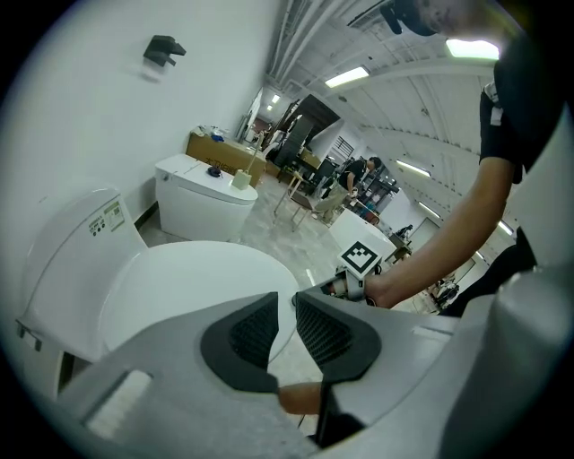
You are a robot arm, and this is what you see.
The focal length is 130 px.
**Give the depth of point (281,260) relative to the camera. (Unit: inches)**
51.8 in

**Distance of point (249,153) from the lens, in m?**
1.262 m

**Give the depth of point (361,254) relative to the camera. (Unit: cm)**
24.1 cm

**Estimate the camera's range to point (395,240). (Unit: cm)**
350.8 cm

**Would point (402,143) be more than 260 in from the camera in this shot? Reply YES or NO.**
NO

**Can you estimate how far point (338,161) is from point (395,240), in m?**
3.265 m

